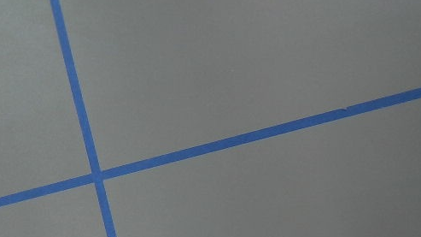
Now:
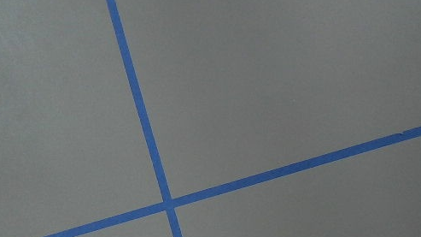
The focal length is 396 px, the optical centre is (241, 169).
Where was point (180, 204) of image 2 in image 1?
[110, 177]
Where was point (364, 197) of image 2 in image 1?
[303, 175]
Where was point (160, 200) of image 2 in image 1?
[89, 172]
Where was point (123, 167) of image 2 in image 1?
[49, 135]
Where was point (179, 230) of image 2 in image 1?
[107, 205]
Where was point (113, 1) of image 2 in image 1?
out of view
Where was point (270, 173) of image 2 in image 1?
[205, 147]
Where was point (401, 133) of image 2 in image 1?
[345, 108]
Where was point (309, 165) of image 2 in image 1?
[247, 140]
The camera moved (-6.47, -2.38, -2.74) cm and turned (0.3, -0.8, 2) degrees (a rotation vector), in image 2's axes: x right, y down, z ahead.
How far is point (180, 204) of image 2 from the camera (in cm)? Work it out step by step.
Match in image 1: (110, 177)
Lens distortion: small
Without the rotation = (110, 177) rotated by (-0.3, 0.8, -2) degrees = (116, 183)
Disparity in x = 116 - 180 = -64 px
Pixels from centre = 116 - 241 = -125 px
Depth = (focal length * move right - pixels from centre * move ahead) / disparity = (396 * (-6.47) - (-125) * (-2.74)) / (-64) = (-2562.12 - 342.5) / (-64) = -2904.62 / (-64) = 45.4 cm
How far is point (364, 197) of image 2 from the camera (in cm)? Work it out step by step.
Match in image 1: (303, 175)
Lens distortion: small
Without the rotation = (303, 175) rotated by (-0.3, 0.8, -2) degrees = (309, 175)
Disparity in x = 309 - 364 = -55 px
Pixels from centre = 309 - 241 = 68 px
Depth = (focal length * move right - pixels from centre * move ahead) / disparity = (396 * (-6.47) - 68 * (-2.74)) / (-55) = (-2562.12 - (-186.32)) / (-55) = -2375.8 / (-55) = 43.2 cm
